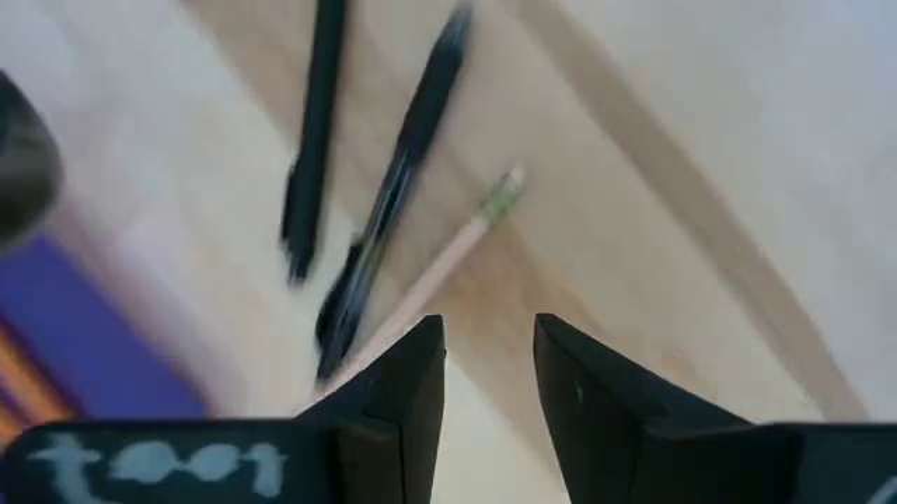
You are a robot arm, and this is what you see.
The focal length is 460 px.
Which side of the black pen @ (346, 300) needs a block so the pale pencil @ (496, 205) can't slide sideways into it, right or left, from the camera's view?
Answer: right
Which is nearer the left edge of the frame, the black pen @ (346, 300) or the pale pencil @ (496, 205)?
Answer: the black pen
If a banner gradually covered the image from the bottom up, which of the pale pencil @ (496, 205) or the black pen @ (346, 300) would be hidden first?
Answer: the black pen
